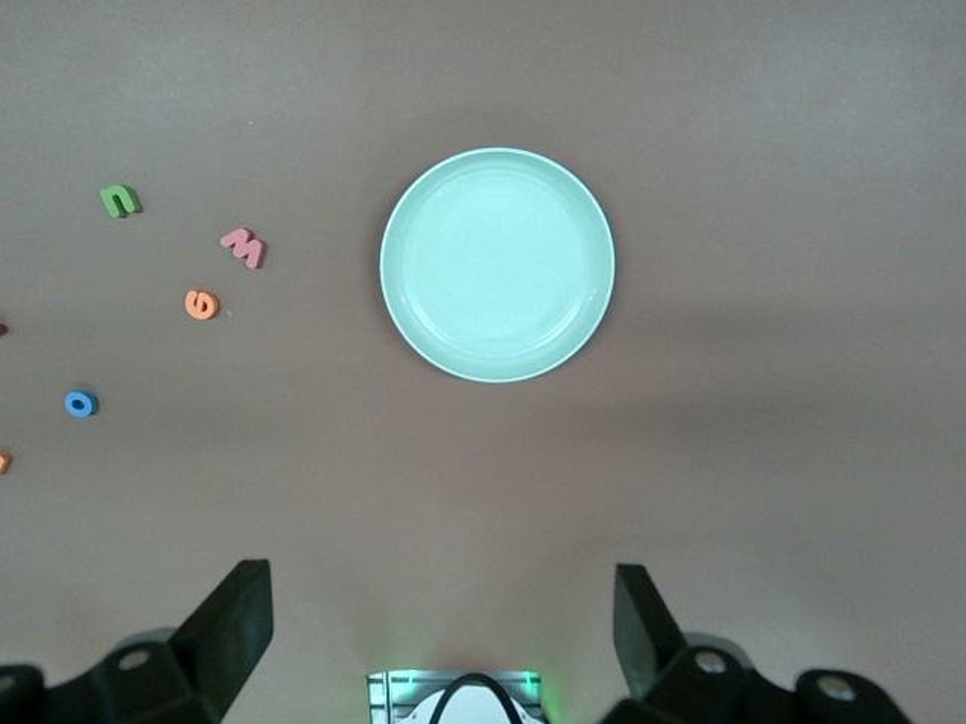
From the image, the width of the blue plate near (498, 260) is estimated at 19.7 centimeters.
